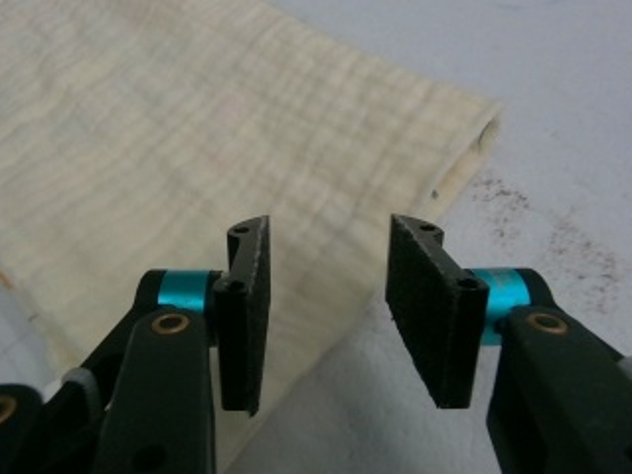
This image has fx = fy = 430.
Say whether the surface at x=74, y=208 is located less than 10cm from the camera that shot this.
No
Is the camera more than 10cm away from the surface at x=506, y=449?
No
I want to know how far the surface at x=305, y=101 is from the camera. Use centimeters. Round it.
About 16cm from the camera.
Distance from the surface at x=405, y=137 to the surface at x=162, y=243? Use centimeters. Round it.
They're about 9cm apart.
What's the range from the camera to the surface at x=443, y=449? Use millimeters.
Approximately 106mm.
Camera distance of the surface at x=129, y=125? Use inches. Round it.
6in or so.
